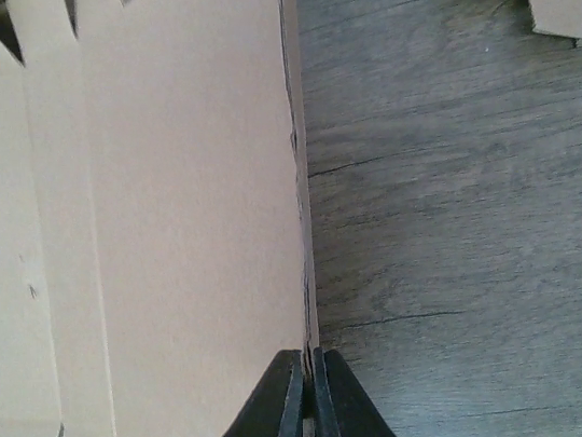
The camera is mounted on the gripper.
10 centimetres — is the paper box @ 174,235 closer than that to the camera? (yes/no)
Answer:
no
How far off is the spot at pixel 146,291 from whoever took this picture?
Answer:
25.8 centimetres
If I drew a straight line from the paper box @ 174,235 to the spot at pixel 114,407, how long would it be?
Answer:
11.3 centimetres
